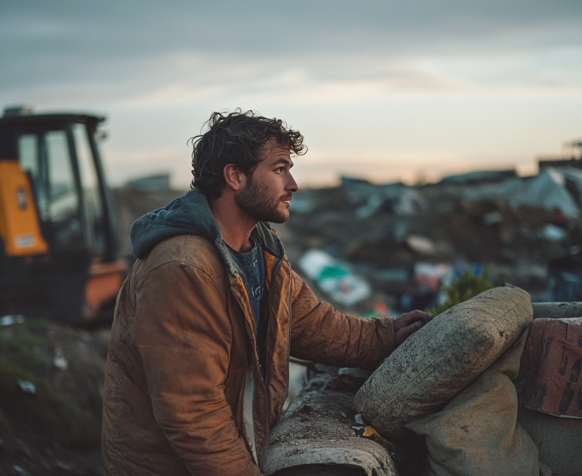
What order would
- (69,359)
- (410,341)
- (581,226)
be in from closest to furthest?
(410,341) < (69,359) < (581,226)

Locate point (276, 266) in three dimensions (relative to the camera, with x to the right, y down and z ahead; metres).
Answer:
(-0.06, 0.13, 2.17)

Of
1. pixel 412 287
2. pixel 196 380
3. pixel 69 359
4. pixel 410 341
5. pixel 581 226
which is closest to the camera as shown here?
pixel 196 380

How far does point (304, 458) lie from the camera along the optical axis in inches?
70.9

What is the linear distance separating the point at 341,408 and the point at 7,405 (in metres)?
3.26

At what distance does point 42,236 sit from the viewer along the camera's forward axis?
20.9 feet

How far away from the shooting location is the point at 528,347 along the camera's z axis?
6.66 feet

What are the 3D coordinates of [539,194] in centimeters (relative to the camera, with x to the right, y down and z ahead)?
(718, -126, 1414)

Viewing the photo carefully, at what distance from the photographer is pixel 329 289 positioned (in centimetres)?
998

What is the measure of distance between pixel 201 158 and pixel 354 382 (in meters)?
1.34

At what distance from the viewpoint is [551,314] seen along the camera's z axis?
234 cm

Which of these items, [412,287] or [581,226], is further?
[581,226]

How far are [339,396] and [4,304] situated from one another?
5429mm

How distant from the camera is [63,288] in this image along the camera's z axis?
6426 millimetres

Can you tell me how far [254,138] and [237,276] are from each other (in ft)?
1.97

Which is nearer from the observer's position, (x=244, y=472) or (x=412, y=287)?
(x=244, y=472)

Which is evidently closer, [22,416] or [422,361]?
[422,361]

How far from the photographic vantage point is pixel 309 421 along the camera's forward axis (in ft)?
6.88

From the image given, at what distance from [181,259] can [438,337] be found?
1026 millimetres

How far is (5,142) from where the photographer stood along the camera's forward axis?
6227mm

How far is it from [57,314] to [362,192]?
49.8 feet

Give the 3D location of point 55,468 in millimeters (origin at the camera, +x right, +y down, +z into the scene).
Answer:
(-1755, 1717, 3643)

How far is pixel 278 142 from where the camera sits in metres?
2.11
